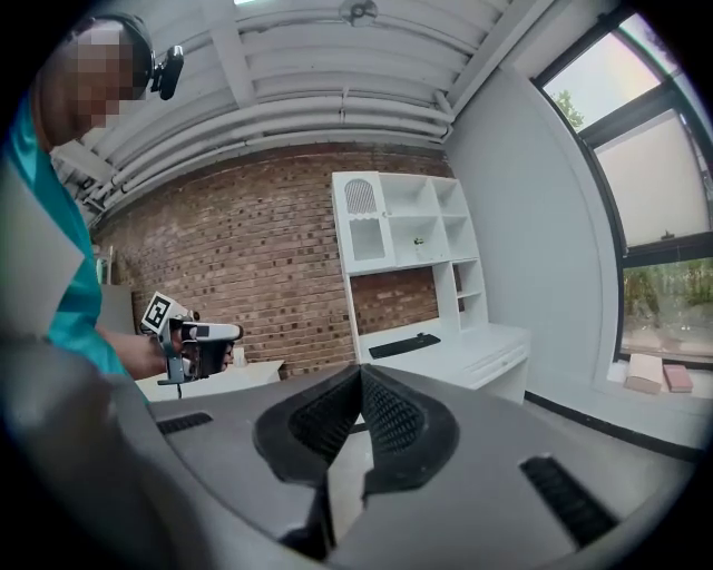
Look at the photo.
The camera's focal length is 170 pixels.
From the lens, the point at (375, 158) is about 136.5 centimeters away.
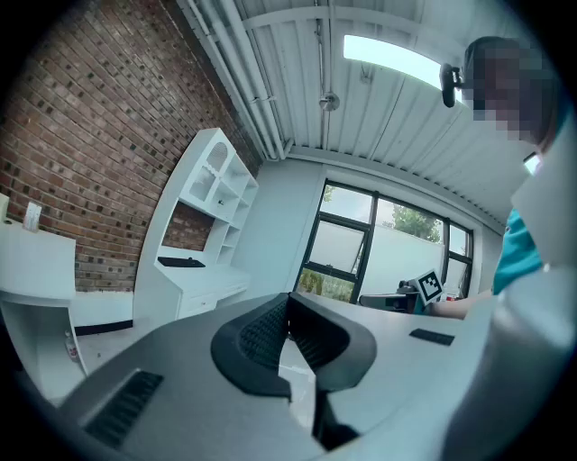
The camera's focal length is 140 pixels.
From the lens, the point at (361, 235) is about 219.0 centimeters away.
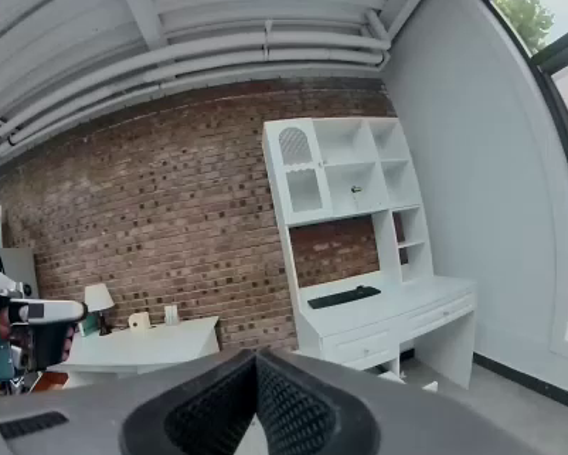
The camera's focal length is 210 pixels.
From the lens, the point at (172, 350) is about 86.7 centimeters away.
